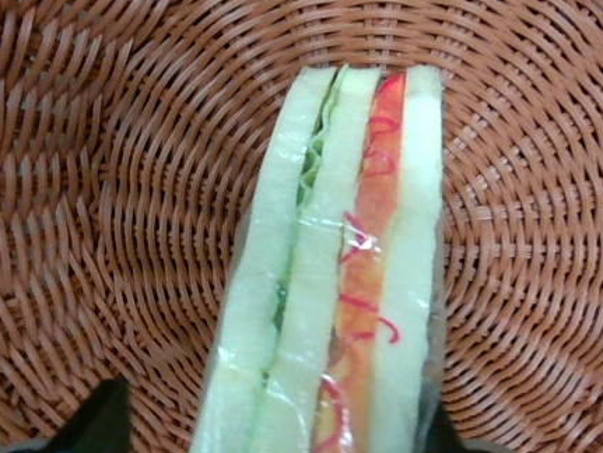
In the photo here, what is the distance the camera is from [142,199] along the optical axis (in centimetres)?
21.0

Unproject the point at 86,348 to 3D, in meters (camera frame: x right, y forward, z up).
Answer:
(-0.084, 0.214, -0.048)

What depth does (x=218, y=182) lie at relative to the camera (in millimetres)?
207

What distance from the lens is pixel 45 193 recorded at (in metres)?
0.200

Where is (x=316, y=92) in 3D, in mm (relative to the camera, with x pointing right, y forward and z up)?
(5, 167, 41)

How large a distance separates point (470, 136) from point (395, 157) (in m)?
0.054

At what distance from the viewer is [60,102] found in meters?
0.192

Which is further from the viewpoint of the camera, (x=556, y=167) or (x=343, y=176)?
(x=556, y=167)

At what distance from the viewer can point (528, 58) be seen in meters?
0.182

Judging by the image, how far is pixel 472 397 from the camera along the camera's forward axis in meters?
0.213

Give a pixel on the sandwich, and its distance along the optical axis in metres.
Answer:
(336, 298), 0.132 metres

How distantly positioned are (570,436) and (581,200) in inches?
3.71

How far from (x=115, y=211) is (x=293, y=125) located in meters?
0.091

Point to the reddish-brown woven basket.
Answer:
(70, 158)

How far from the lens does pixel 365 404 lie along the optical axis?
123 millimetres

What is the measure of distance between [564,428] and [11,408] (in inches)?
8.15

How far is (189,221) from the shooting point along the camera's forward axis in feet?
0.688

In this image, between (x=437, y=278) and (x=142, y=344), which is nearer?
(x=437, y=278)

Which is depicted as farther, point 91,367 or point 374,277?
point 91,367
